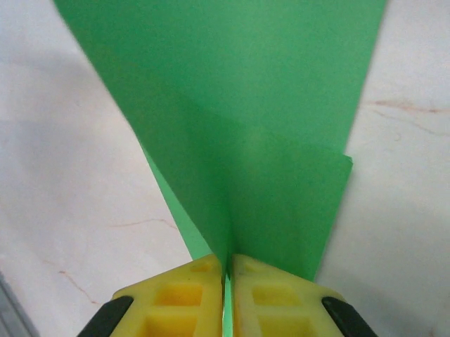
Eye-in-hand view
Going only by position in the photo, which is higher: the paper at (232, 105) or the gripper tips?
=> the paper at (232, 105)
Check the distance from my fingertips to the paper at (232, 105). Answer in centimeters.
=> 5.5
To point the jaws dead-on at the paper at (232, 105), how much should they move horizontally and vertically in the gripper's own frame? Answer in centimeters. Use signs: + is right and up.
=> (0.1, 4.9)
